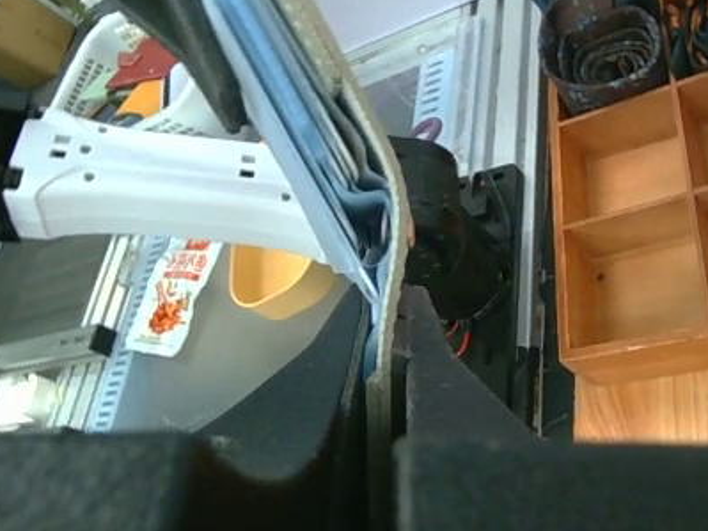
(1) Depth check: which is nearer the camera, point (x=630, y=55) or point (x=377, y=320)?
Solution: point (x=377, y=320)
(2) I'd like the distance from the camera to point (x=249, y=201). [meters] Number only.
Solution: 0.434
(3) Next: point (x=215, y=213) or point (x=513, y=210), which is closer to the camera?
Solution: point (x=215, y=213)
(4) How far does point (x=249, y=201) sit from point (x=377, y=320)? [meters] Number only.
Solution: 0.325
(5) For this image, determine the depth of point (x=433, y=54). [meters] Number only.
Solution: 0.716
(6) Give me the range from the camera to point (x=293, y=4). [meters] Number only.
Solution: 0.113
(7) Between point (x=215, y=213) and point (x=433, y=54), how far is it? [meters] Number only.
Solution: 0.359
